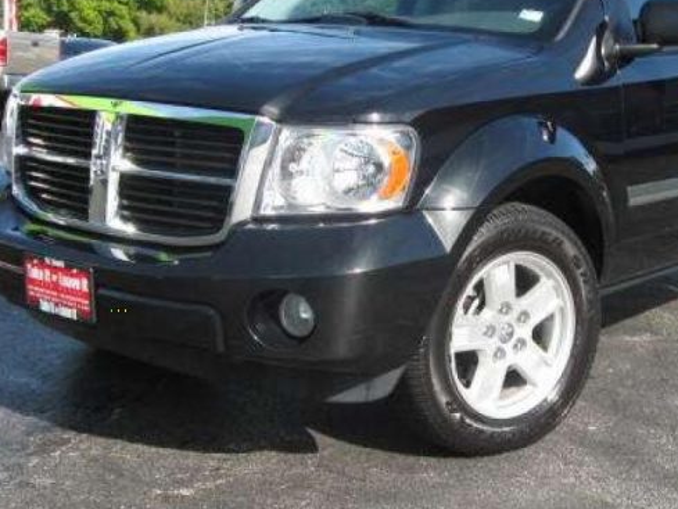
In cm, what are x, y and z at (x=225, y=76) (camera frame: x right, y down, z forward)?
(-35, -55, 347)

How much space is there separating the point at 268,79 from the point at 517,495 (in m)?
1.49

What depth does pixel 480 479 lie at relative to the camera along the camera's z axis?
3.52 m

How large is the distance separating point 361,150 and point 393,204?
18 cm

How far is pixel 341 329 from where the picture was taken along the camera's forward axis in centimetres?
314

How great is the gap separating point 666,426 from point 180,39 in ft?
7.60

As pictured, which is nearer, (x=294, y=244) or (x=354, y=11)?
(x=294, y=244)

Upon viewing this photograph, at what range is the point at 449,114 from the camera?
3.42 metres

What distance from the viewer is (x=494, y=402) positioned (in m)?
3.69

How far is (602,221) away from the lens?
13.2 ft

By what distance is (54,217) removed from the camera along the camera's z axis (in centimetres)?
374

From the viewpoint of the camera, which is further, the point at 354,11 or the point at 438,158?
the point at 354,11

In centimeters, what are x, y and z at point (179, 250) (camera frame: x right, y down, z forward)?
(-48, -1, 334)

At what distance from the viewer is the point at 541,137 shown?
12.1 ft

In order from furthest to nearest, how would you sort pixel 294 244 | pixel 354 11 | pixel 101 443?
pixel 354 11
pixel 101 443
pixel 294 244

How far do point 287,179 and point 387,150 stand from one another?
31 cm

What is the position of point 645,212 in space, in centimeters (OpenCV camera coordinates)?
(120, -16, 429)

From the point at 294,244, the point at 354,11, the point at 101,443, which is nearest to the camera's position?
the point at 294,244

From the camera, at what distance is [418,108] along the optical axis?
11.0ft

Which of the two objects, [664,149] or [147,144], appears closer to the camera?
[147,144]

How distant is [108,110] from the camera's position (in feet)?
11.6

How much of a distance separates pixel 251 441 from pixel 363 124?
1223 mm

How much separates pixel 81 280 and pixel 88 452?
615 millimetres
